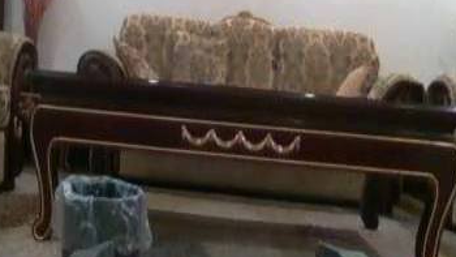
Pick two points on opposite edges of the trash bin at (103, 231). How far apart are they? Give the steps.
True size ≈ 25.1 cm
Edges: (56, 219), (150, 244)
Size in pixels = √((150 - 56)² + (244 - 219)²) = 97 px
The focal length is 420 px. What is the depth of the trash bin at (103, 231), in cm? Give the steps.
Depth = focal length · true size / size in pixels = 420 · 25.1 / 97 = 108.7 cm
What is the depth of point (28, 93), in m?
2.34
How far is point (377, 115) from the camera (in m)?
1.53
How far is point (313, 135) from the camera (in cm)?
156.5
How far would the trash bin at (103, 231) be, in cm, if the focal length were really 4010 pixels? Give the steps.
Depth = focal length · true size / size in pixels = 4010 · 25.1 / 97 = 1037.6 cm
